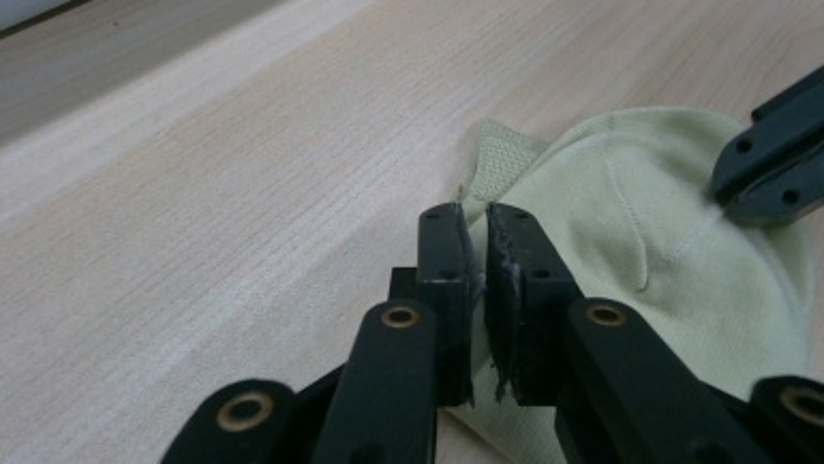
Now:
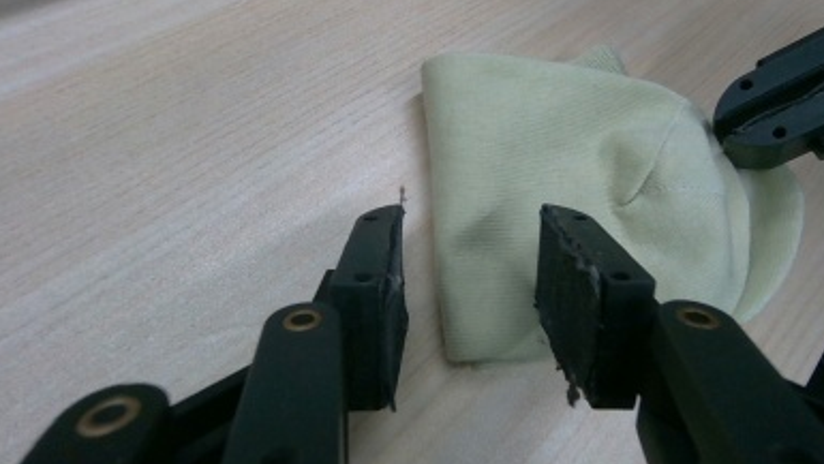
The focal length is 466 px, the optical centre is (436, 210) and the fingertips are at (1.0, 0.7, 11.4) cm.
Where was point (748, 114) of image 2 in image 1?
[749, 177]
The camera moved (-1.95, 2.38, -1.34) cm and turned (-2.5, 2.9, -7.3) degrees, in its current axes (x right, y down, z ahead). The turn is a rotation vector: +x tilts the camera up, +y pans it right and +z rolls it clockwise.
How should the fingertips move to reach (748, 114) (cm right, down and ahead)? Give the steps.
Match in image 1: (749, 177)
Lens distortion: small
Corrected for the turn = (749, 177) rotated by (2.5, -2.9, 7.3) degrees = (719, 195)
Shift in y = 195 - 114 = 81 px
Pixels from centre = 195 - 210 = -15 px
Depth = (focal length * move down - pixels from centre * move ahead) / shift = (466 * 2.38 - (-15) * (-1.34)) / 81 = (1109.08 - 20.1) / 81 = 1088.98 / 81 = 13.4 cm
Right of the camera = (x - centre x) * depth / focal length = (748 - 436) * 13.4 / 466 = 9.0 cm
Down from the camera = (y - centre y) * depth / focal length = (114 - 210) * 13.4 / 466 = -2.8 cm
From the fingertips = (right, down, depth) - fingertips = (9.0, -2.8, 13.4) - (1.0, 0.7, 11.4) = (8.0, -3.5, 2.0) cm
Between the fingers? no
